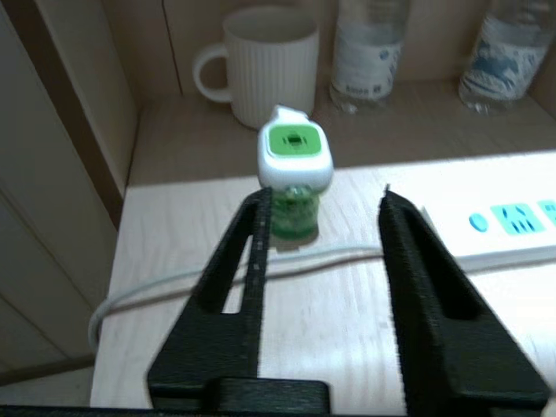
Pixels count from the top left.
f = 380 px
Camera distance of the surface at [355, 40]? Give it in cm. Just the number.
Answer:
37.2
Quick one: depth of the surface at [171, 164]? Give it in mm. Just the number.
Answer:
374
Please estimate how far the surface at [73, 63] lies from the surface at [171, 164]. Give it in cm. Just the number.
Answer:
13.2
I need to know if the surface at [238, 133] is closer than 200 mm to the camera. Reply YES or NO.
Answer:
NO
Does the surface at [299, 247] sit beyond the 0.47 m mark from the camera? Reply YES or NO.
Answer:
NO
